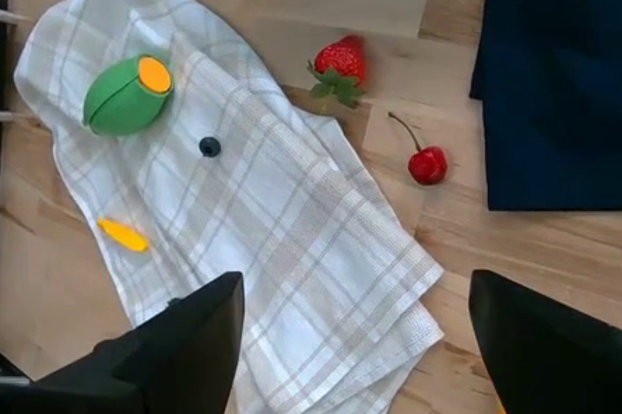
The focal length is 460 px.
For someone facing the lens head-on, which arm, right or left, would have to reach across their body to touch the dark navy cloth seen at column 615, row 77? right
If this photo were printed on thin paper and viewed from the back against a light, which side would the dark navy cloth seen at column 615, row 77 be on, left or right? left
